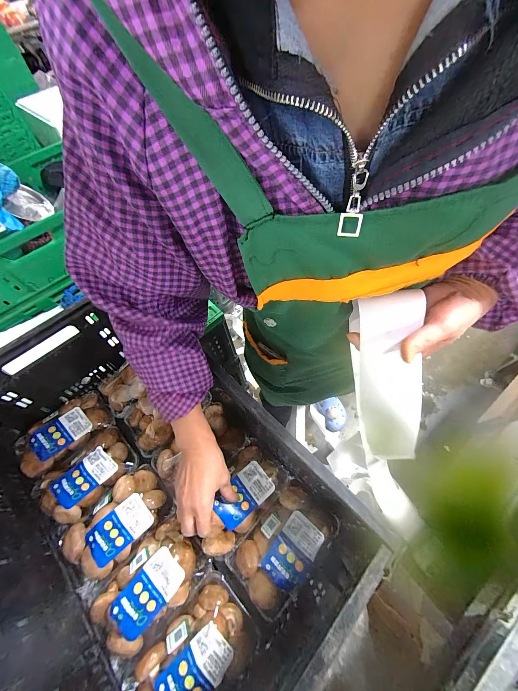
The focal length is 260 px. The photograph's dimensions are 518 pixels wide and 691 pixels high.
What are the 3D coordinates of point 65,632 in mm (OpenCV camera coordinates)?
(-282, 418, 383)

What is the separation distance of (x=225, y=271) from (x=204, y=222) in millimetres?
44

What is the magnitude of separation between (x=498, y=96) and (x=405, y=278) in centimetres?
12.8

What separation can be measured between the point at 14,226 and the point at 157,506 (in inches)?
32.87

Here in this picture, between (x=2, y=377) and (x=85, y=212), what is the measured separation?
16.24 inches

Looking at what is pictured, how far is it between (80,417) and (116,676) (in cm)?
40.8

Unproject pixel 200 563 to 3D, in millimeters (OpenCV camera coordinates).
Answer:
(-101, 376, 454)

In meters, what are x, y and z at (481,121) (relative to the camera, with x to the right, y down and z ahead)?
(0.113, -0.114, 0.134)

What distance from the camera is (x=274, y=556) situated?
1.313ft

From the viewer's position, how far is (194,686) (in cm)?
34.5

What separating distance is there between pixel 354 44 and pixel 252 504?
1.702 ft

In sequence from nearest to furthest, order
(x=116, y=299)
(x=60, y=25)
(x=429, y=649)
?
1. (x=60, y=25)
2. (x=116, y=299)
3. (x=429, y=649)

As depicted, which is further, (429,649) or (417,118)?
(429,649)

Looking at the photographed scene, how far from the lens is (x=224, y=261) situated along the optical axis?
0.22 meters

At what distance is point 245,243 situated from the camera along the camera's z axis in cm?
20.1

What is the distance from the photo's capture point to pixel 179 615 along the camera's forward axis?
0.41 meters

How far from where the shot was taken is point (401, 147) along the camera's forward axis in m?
0.15

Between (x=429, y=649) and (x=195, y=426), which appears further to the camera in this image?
(x=429, y=649)

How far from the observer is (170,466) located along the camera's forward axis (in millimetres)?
489

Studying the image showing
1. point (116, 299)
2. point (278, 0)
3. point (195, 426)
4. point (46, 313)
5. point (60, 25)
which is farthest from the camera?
point (46, 313)

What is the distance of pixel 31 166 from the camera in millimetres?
958

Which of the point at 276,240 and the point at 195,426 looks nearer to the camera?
the point at 276,240

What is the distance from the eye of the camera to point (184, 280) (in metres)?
0.30
